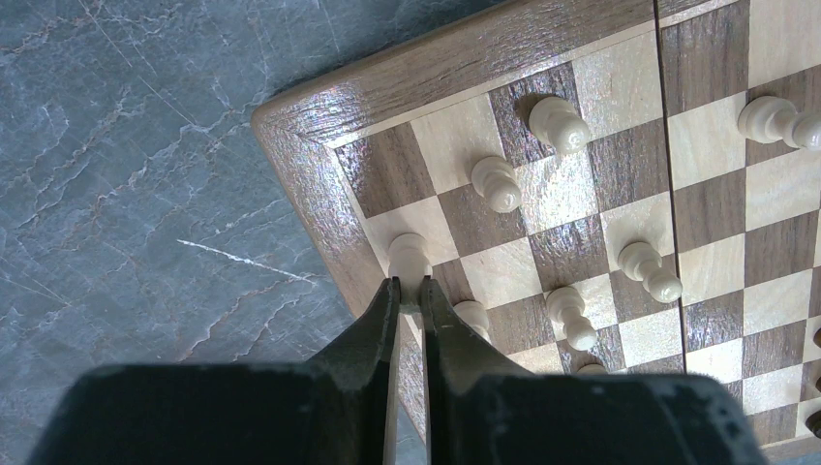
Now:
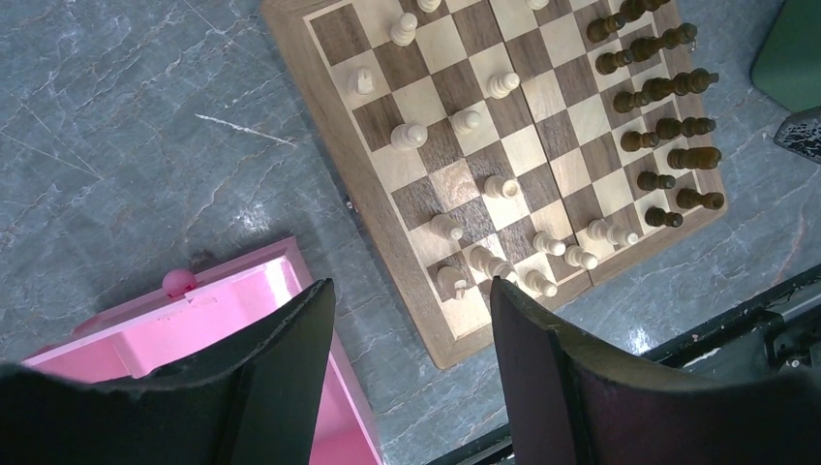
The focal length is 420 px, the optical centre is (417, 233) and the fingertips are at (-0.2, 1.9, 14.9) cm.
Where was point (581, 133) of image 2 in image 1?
[753, 320]
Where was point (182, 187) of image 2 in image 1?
[169, 319]
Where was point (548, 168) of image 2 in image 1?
[681, 360]
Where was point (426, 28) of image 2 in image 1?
[537, 166]
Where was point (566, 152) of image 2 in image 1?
[718, 343]
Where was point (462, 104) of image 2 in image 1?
[570, 277]
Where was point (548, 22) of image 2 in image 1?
[766, 160]
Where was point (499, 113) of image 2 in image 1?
[627, 292]
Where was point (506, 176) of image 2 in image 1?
[612, 366]
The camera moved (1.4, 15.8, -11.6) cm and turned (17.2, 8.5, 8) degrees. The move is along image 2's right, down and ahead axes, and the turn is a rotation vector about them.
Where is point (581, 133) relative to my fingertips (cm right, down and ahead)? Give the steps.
Match in image 1: (753, 320)
Lens distortion: small
Corrected for the turn = (753, 320) rotated by (-17.2, -8.5, -8) degrees = (702, 401)
Parallax in y = 401 − 133 = 268 px
Pixels from centre = 401 − 233 = 168 px
Depth = (focal length × move down − pixels from centre × move ahead) / parallax = (420 × 15.8 − 168 × (-11.6)) / 268 = (6636 − (-1948.8)) / 268 = 8584.8 / 268 = 32.0 cm
Right of the camera = (x − centre x) × depth / focal length = (581 − 417) × 32.0 / 420 = 12.5 cm
Down from the camera = (y − centre y) × depth / focal length = (133 − 233) × 32.0 / 420 = -7.6 cm
From the fingertips = (right, down, depth) − fingertips = (12.5, -7.6, 32.0) − (-0.2, 1.9, 14.9) = (12.7, -9.5, 17.1) cm
Between the fingers? no
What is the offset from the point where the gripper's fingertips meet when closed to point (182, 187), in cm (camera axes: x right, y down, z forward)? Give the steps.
Match in image 1: (169, 319)
Lens distortion: small
Corrected for the turn = (169, 319) rotated by (-17.2, -8.5, -8) degrees = (60, 534)
Parallax in y = 534 − 187 = 347 px
Pixels from centre = 534 − 233 = 301 px
Depth = (focal length × move down − pixels from centre × move ahead) / parallax = (420 × 15.8 − 301 × (-11.6)) / 347 = (6636 − (-3491.6)) / 347 = 10127.6 / 347 = 29.2 cm
Right of the camera = (x − centre x) × depth / focal length = (182 − 417) × 29.2 / 420 = -16.3 cm
Down from the camera = (y − centre y) × depth / focal length = (187 − 233) × 29.2 / 420 = -3.2 cm
From the fingertips = (right, down, depth) − fingertips = (-16.3, -3.2, 29.2) − (-0.2, 1.9, 14.9) = (-16.1, -5.1, 14.3) cm
Between the fingers? no
